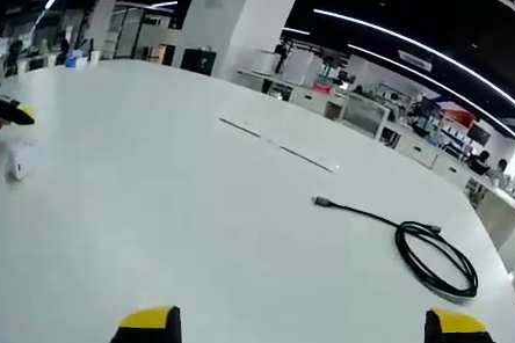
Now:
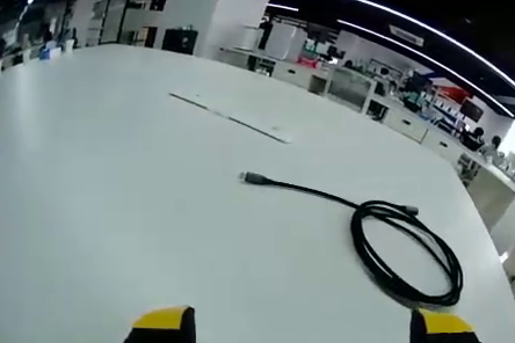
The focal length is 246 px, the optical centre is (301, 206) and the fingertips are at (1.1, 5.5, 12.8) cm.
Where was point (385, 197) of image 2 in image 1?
[415, 219]
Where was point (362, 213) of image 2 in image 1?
[403, 231]
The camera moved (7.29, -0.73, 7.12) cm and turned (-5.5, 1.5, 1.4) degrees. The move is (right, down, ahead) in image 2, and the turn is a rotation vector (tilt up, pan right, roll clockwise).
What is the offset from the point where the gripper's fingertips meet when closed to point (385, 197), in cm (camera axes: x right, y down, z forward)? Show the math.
Match in image 1: (415, 219)
Lens distortion: too large to triangulate
Estimated depth: about 35.5 cm
Right of the camera: about 12.7 cm
Down from the camera: about -1.3 cm
Offset = (right, down, depth) - fingertips = (12.7, -1.3, 35.5) - (1.1, 5.5, 12.8) = (11.6, -6.8, 22.7) cm
Between the fingers? no
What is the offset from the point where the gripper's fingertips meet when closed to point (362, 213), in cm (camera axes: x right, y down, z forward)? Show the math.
Match in image 1: (403, 231)
Lens distortion: too large to triangulate
Estimated depth: about 27.4 cm
Right of the camera: about 6.9 cm
Down from the camera: about 0.9 cm
Offset = (right, down, depth) - fingertips = (6.9, 0.9, 27.4) - (1.1, 5.5, 12.8) = (5.8, -4.6, 14.6) cm
Between the fingers? no
